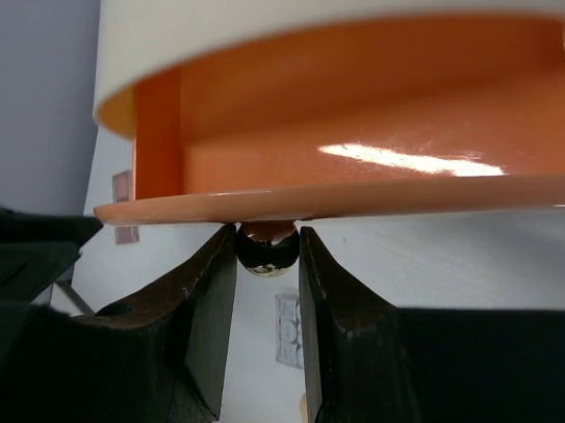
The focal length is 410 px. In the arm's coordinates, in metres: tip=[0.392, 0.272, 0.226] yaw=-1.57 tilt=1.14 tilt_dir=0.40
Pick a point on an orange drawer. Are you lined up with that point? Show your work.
Orange drawer: at (358, 151)
Spot straight below the gripper: (457, 235)
Offset right in the image ≈ 0.023 m (measured in the arm's xy plane; from this camera angle, the point appears left of the landing spot)
Offset up in the image ≈ 0.032 m
Image right, in the arm's axes = (cos(yaw), sin(yaw)) = (cos(-1.57), sin(-1.57)) = (0.001, -1.000)
Image up, in the arm's axes = (-sin(yaw), cos(yaw)) = (1.000, 0.001)
Move = offset right * image right + offset up * image up = 0.023 * (0.001, -1.000) + 0.032 * (1.000, 0.001) = (0.032, -0.023) m
Goal = tip + move = (0.392, 0.272) + (0.032, -0.023) = (0.424, 0.249) m
Length of the move = sqrt(0.032^2 + (-0.023)^2) = 0.039 m
Lined up (within 0.02 m)? 0.039 >= 0.02, so no
